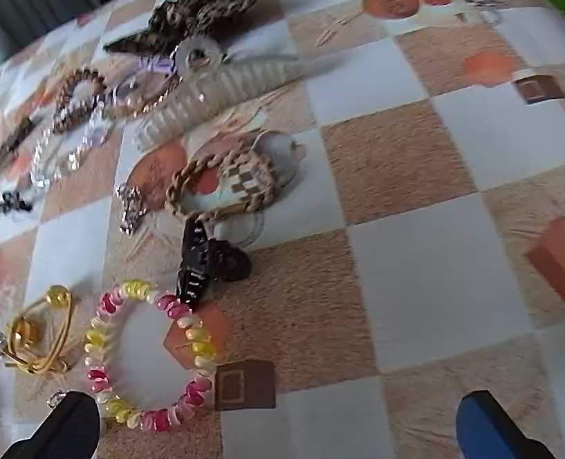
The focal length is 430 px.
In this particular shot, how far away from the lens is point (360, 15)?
0.27m

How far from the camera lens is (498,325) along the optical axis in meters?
0.14

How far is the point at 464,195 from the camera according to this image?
17.5 centimetres

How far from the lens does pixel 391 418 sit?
13.7 centimetres

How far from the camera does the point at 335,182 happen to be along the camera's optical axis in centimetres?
20.0

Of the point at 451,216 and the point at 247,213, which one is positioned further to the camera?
the point at 247,213

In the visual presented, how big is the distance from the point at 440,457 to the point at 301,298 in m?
0.08

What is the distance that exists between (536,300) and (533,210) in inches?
1.61

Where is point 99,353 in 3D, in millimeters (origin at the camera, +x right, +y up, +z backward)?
(-86, -57, -181)

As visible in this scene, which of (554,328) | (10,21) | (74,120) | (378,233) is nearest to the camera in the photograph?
(554,328)

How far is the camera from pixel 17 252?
247mm

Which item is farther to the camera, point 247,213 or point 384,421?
point 247,213

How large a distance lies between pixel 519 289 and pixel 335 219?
0.09 meters

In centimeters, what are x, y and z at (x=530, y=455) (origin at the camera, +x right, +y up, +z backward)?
(5.2, -4.6, -6.8)

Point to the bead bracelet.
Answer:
[150, 357]

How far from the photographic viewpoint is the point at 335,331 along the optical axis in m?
0.16

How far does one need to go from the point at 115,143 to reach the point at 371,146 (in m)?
0.17

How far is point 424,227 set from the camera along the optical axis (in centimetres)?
17.3
